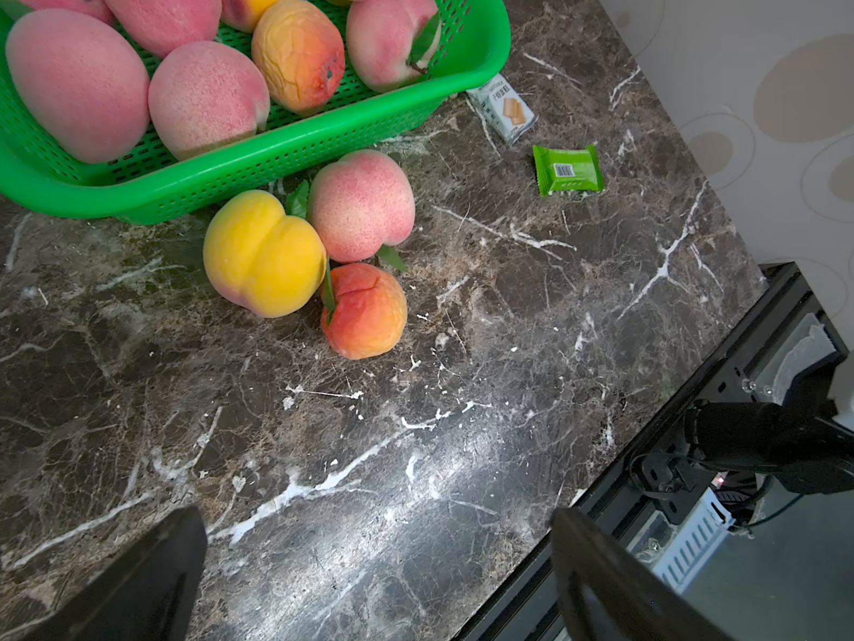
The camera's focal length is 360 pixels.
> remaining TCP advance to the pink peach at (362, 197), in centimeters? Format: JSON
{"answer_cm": 20.1}
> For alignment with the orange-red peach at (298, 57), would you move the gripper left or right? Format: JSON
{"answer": "left"}
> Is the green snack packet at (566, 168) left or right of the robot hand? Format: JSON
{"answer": "right"}
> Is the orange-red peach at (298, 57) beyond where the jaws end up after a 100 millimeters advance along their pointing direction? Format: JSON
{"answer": true}
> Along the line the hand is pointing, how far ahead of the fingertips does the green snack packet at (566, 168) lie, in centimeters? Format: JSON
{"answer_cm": 36.0}
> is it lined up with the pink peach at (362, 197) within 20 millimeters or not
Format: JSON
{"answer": false}
